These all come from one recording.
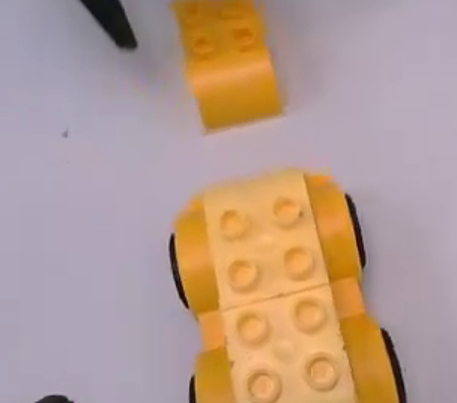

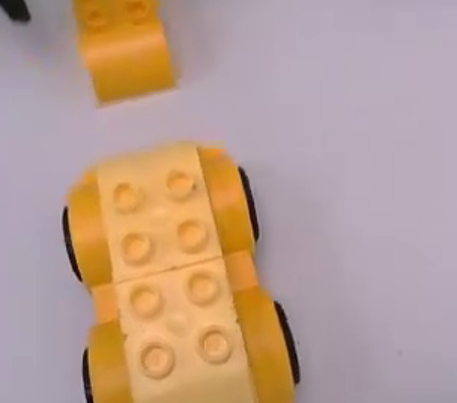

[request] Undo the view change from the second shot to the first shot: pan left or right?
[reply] Right
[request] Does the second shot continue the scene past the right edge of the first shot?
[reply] Yes
